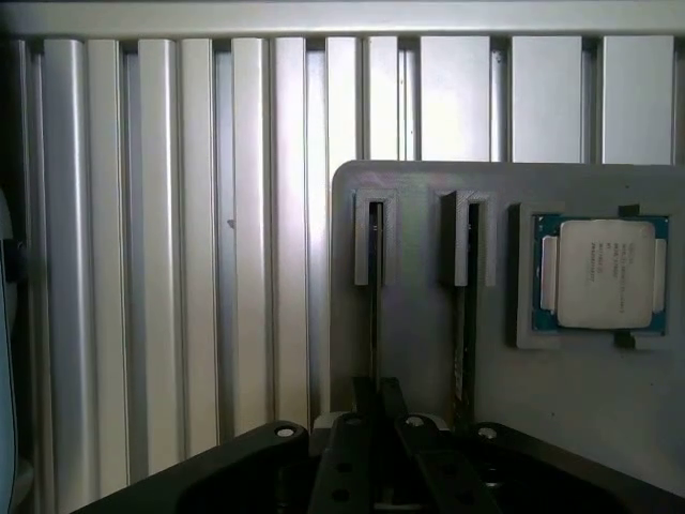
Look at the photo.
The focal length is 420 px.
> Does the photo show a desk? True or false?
true
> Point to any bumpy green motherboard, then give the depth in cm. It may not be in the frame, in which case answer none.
none
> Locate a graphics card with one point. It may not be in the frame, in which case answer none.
none
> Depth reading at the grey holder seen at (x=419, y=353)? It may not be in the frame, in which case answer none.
Somewhere near 17.4 centimetres.
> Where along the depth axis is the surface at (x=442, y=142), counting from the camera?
I'd say 18.1 centimetres.
